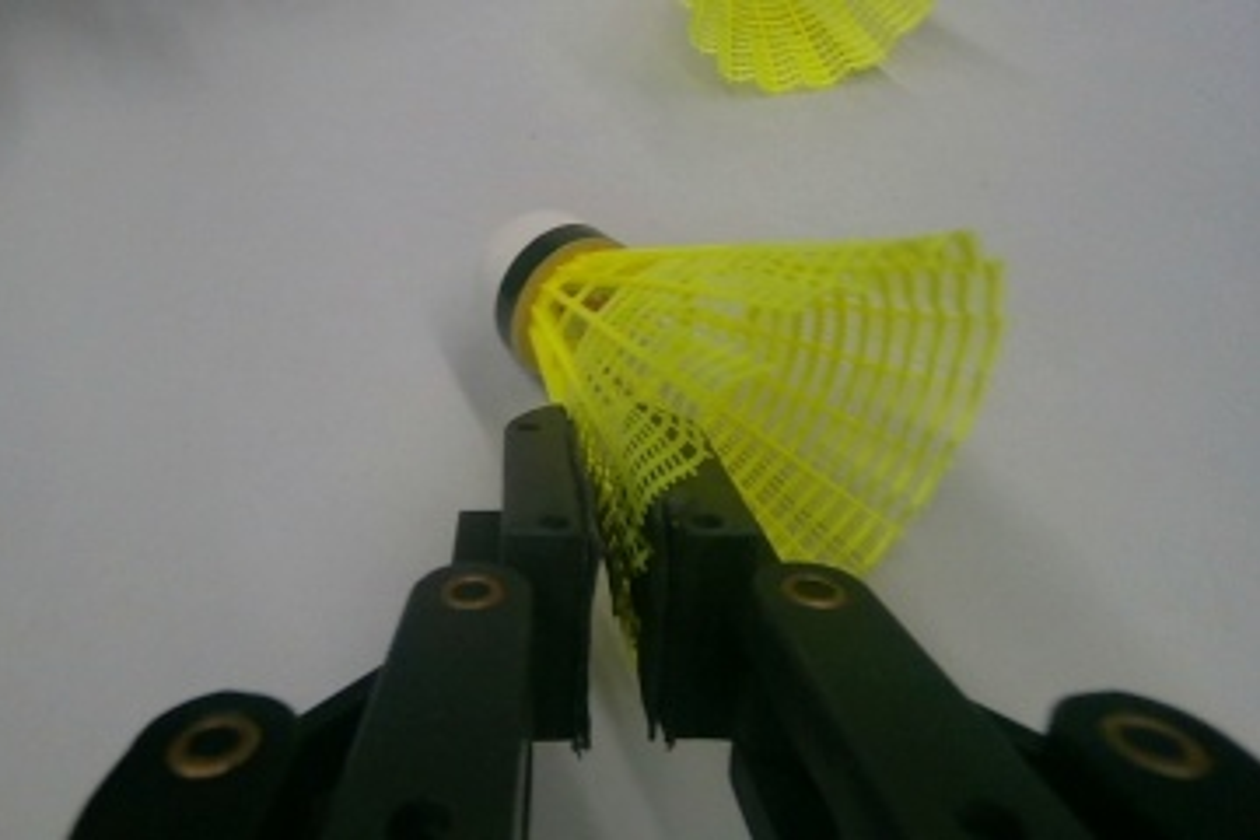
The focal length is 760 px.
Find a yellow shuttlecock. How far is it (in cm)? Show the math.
Location: (785, 43)
Opposite edges: (698, 47), (890, 47)
Apparent span = 890 - 698 = 192 px
Physical span: about 4.6 cm
Distance = focal length * physical span / apparent span = 760 * 4.6 / 192 = 18.2 cm
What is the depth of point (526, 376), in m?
0.14
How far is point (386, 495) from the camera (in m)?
0.13
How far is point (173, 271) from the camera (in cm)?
16.6
